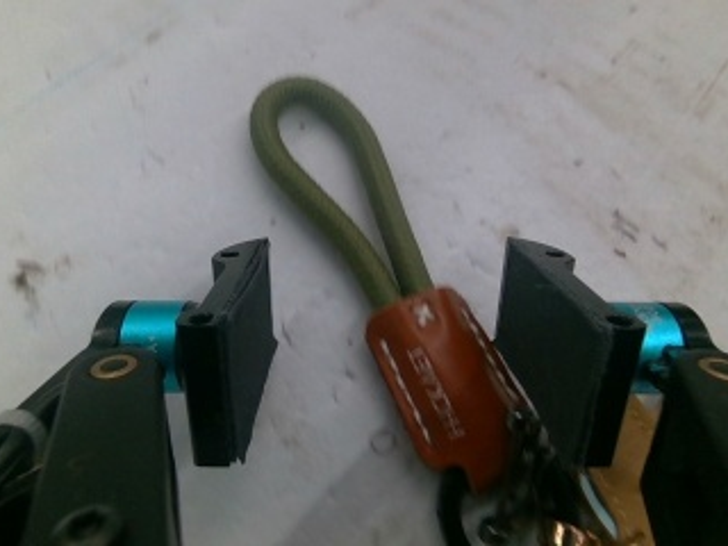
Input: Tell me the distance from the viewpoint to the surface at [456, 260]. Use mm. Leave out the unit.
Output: 121
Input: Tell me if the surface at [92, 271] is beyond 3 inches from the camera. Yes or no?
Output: yes
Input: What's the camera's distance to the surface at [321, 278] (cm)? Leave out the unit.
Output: 11.5
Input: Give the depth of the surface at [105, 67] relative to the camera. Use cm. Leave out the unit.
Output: 12.9
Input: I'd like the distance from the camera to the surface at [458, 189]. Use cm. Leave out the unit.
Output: 12.9
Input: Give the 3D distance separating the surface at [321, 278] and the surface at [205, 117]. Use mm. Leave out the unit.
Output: 54
